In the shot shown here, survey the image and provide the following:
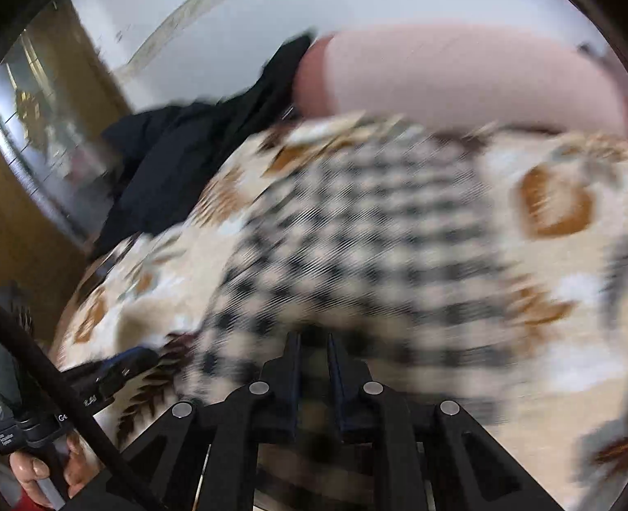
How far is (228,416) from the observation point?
6.0 cm

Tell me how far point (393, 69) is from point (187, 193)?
422mm

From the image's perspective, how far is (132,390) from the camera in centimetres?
19.2

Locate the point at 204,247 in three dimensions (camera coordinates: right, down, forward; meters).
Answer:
(-0.149, -0.013, 0.321)

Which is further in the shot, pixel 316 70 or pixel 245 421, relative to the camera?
pixel 316 70

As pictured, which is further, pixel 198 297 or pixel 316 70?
pixel 316 70

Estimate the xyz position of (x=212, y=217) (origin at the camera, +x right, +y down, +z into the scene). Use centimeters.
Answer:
(-15.4, -6.0, 36.0)

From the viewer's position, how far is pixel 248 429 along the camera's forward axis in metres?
0.057

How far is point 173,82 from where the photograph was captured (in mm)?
727

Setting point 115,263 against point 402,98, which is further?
point 115,263

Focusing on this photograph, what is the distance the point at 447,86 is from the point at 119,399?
627mm

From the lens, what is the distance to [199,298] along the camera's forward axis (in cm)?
26.3

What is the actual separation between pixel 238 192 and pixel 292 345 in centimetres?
32.7

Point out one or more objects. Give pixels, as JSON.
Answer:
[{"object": "wooden cabinet", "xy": [25, 245]}, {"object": "garment", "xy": [356, 236]}]

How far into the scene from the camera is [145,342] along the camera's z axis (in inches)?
9.35

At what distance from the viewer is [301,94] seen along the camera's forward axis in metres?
0.437

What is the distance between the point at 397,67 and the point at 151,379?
1.870 ft

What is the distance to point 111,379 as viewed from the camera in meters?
0.111
